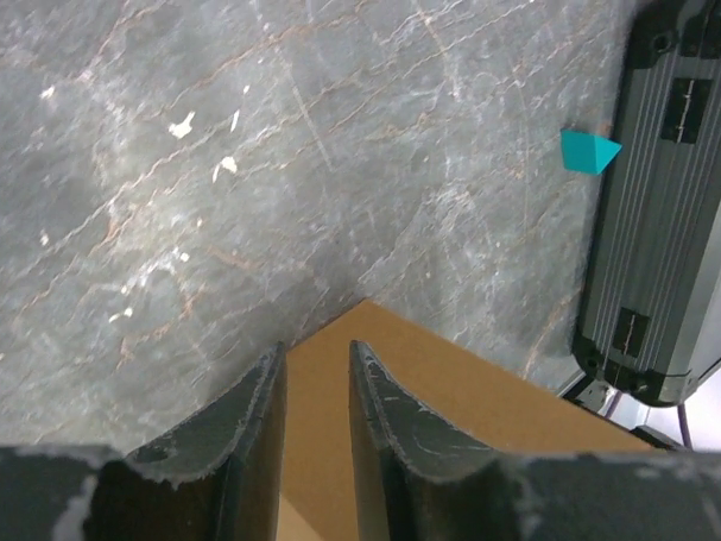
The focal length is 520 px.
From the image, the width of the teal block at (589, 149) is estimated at 0.036 m.
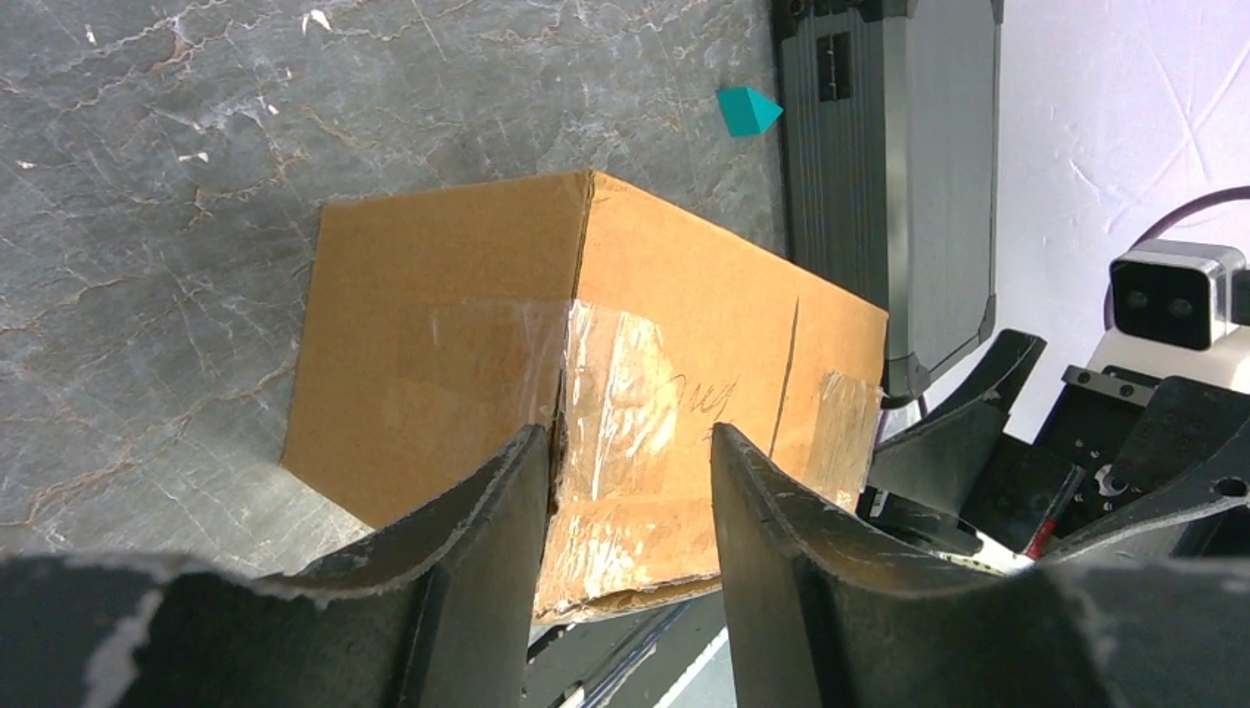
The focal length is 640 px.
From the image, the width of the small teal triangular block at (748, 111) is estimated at 0.041 m.
